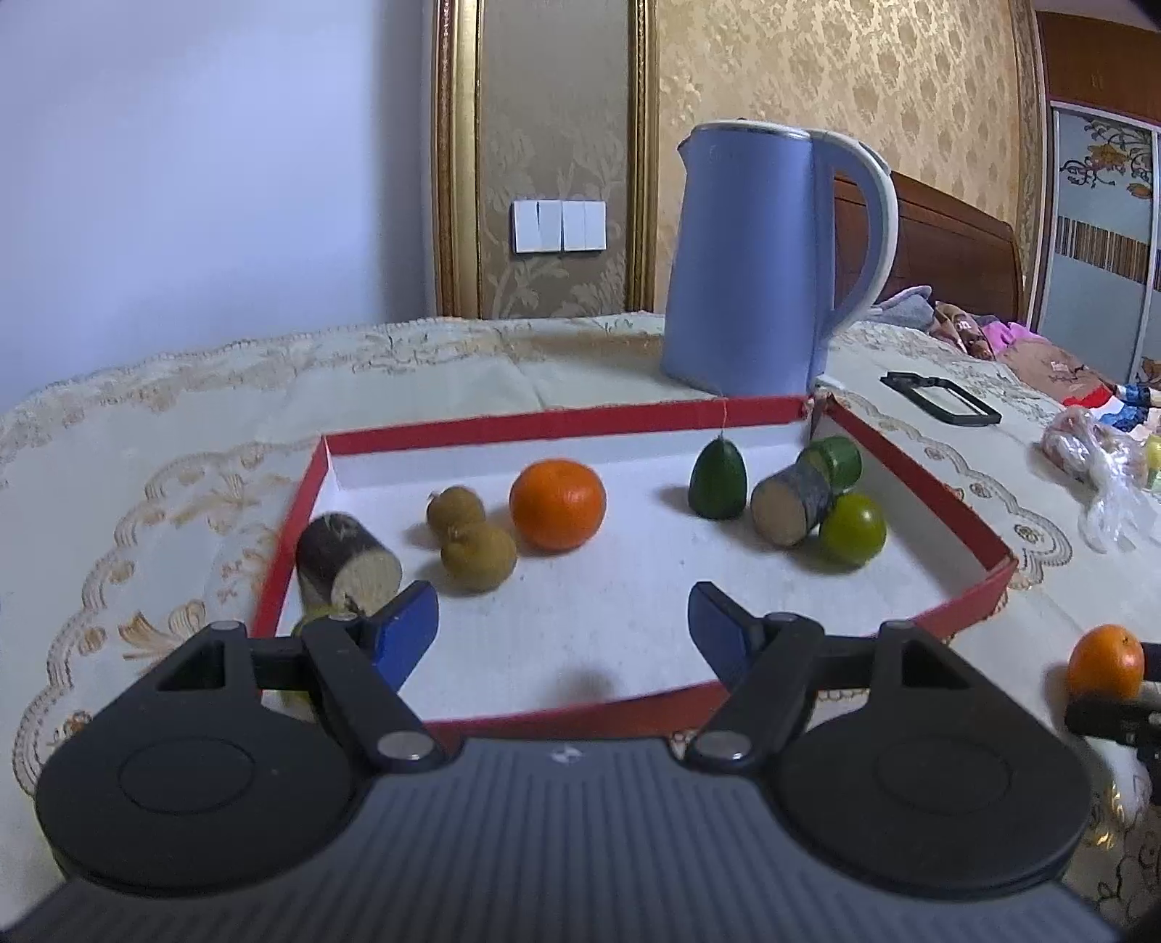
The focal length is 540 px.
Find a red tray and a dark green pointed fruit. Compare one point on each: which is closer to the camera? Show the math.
Red tray: at (965, 530), depth ≈ 21.7 cm
Dark green pointed fruit: at (718, 481), depth ≈ 26.5 cm
Compare the depths: 21.7 < 26.5
Closer: red tray
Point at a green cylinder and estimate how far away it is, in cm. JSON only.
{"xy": [832, 461], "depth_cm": 27.5}
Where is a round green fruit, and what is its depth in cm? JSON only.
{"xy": [852, 528], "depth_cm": 22.4}
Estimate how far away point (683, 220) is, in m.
0.424
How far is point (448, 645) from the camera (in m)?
0.194
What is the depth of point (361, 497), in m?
0.285
